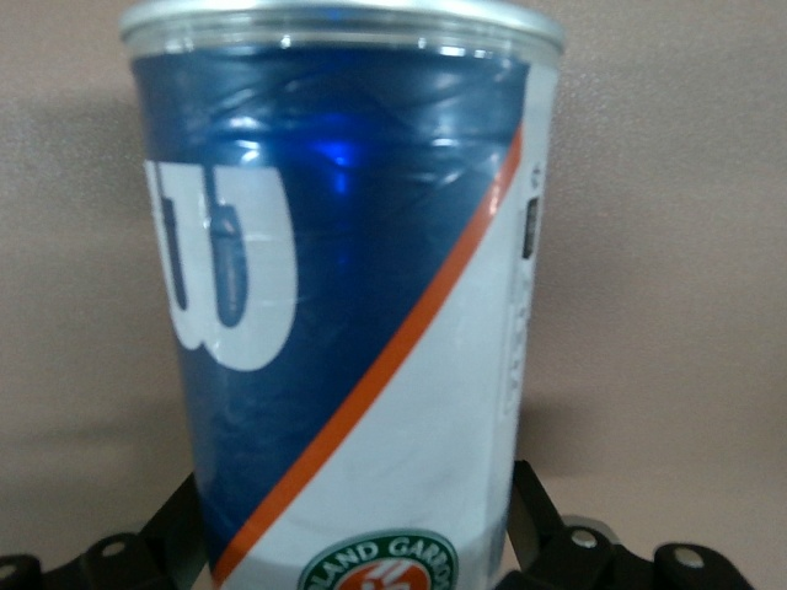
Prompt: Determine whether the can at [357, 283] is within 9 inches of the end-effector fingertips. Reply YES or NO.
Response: YES

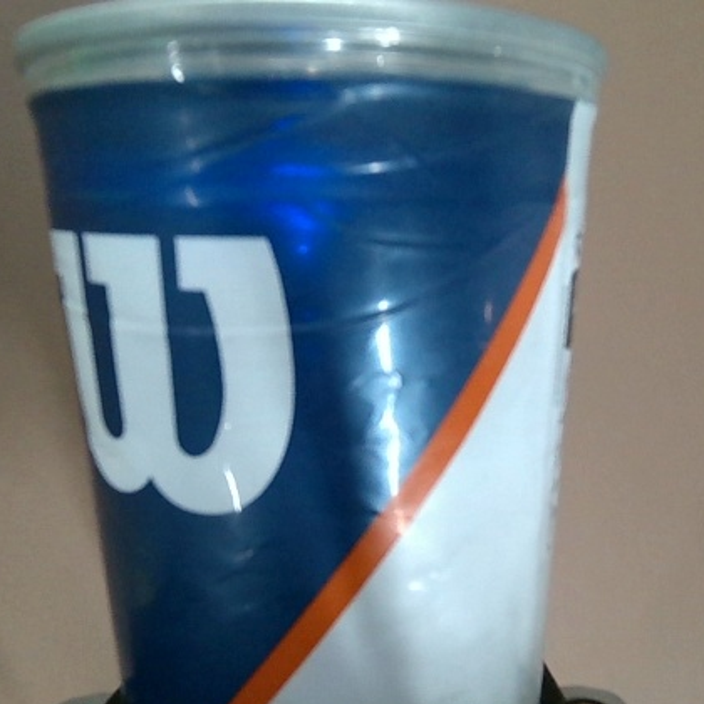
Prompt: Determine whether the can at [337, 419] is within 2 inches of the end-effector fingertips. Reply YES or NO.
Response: NO

